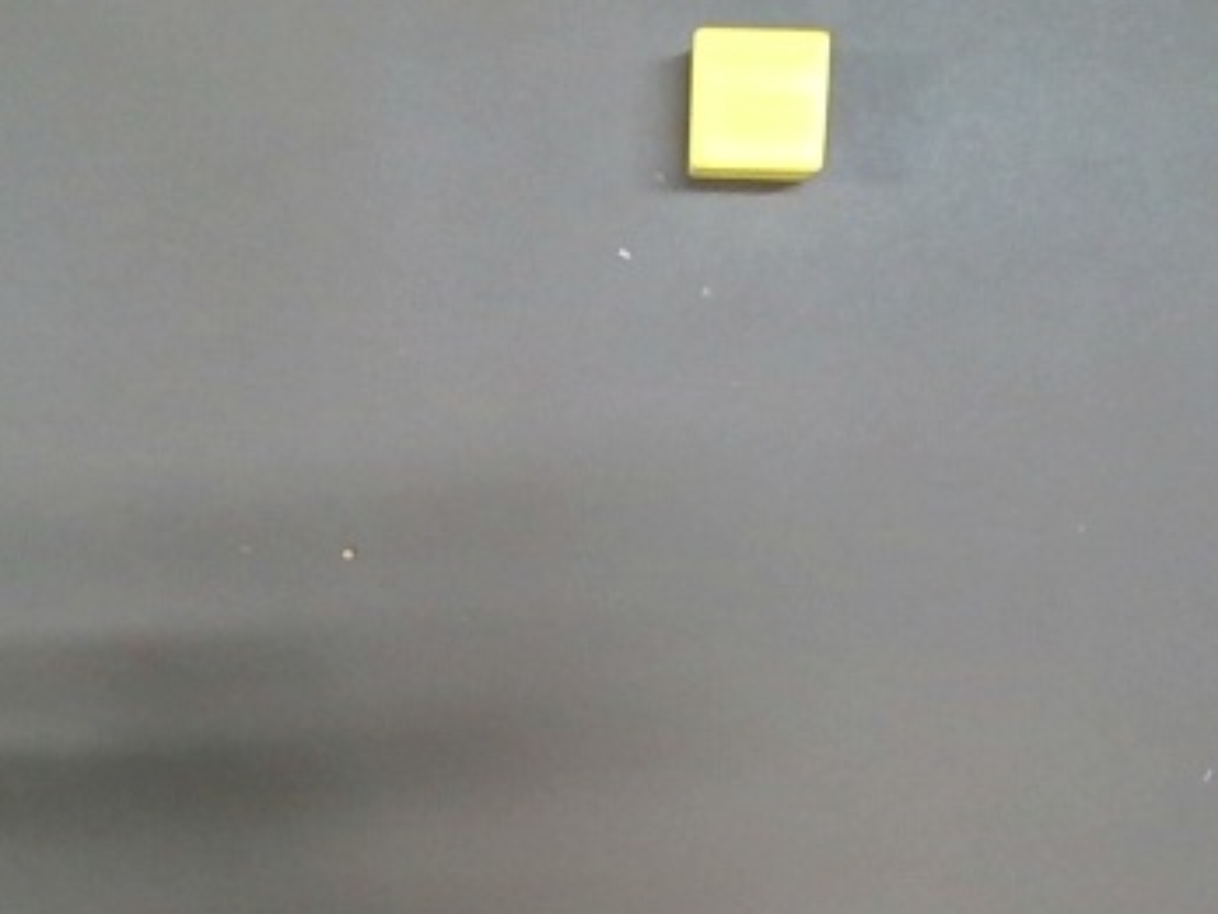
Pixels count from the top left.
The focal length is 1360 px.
object width the yellow block ... 5.0 centimetres
camera range to the yellow block ... 49.3 centimetres
